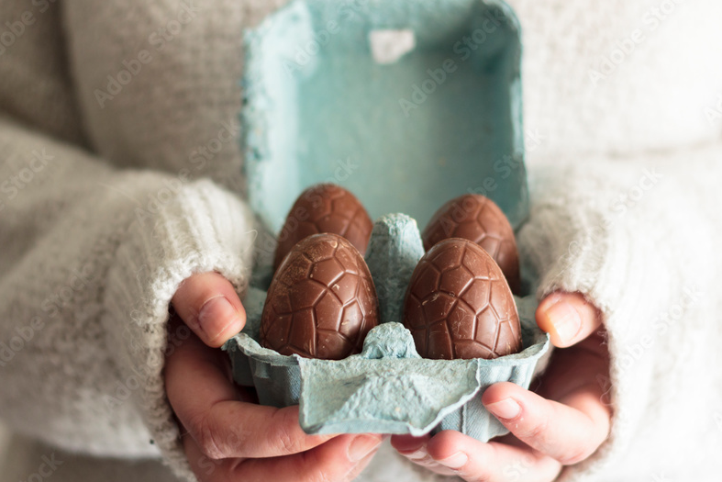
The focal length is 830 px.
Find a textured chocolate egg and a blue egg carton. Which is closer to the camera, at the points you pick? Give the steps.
Textured chocolate egg: pixel (320, 300), depth ≈ 24.2 cm
Blue egg carton: pixel (400, 164), depth ≈ 35.1 cm
Comparison: 24.2 < 35.1
Closer to the camera: textured chocolate egg
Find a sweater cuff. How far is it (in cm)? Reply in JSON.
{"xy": [153, 281], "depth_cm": 24.7}
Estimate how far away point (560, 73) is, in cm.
35.5
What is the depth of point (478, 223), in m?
0.279
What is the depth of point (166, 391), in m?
0.261
